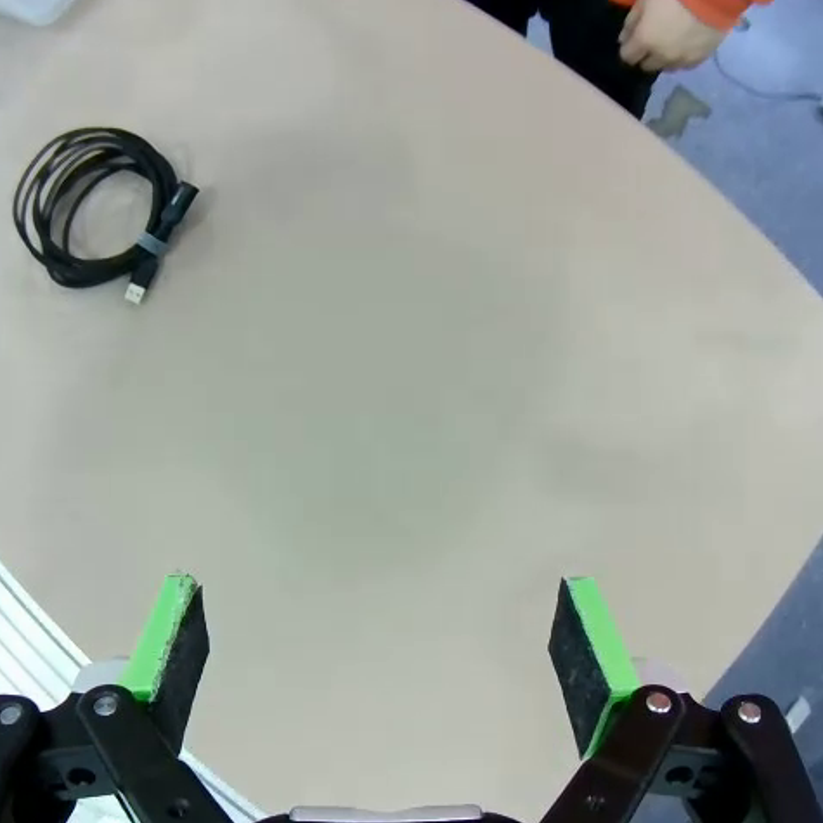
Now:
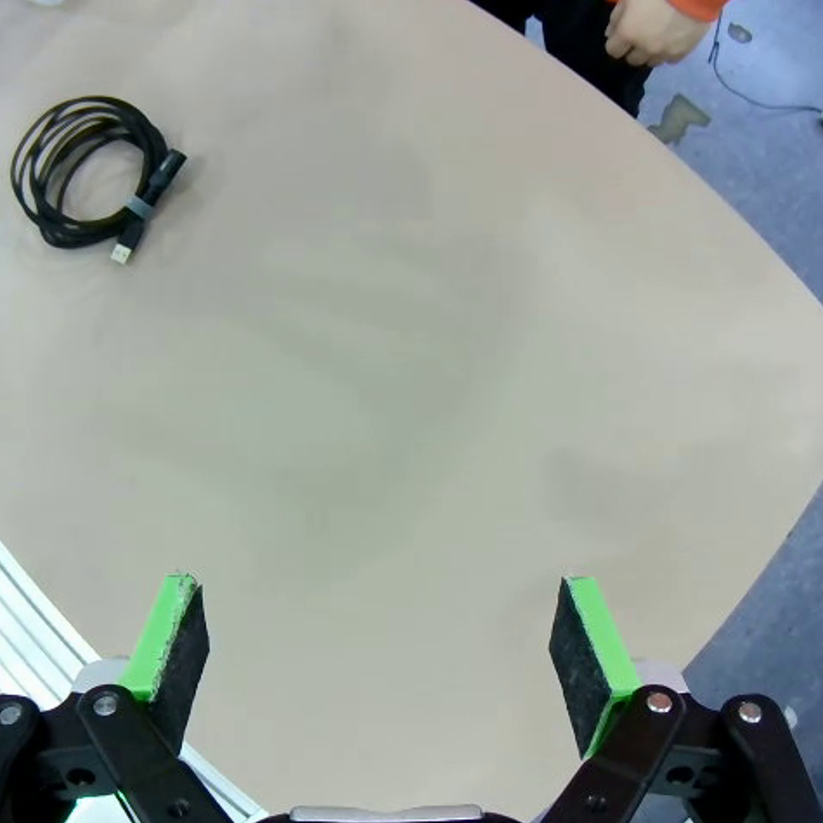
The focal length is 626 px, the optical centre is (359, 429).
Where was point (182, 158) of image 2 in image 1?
[194, 191]
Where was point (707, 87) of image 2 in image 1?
[707, 77]
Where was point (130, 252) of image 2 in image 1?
[144, 291]
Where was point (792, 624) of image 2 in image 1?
[803, 615]
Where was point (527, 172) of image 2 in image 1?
[550, 198]
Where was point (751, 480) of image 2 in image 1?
[774, 504]
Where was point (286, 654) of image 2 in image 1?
[321, 694]
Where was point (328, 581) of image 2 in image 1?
[361, 622]
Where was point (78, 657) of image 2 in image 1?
hidden
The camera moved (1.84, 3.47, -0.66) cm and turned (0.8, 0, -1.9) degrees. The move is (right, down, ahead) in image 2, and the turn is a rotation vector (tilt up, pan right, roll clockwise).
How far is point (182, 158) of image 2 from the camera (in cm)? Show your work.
In image 1: (194, 191)
Lens distortion: too large to triangulate
Depth by eye ≈ 43.0 cm
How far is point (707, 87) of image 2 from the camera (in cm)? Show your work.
In image 1: (707, 77)
Lens distortion: too large to triangulate
Depth by eye ≈ 131.6 cm
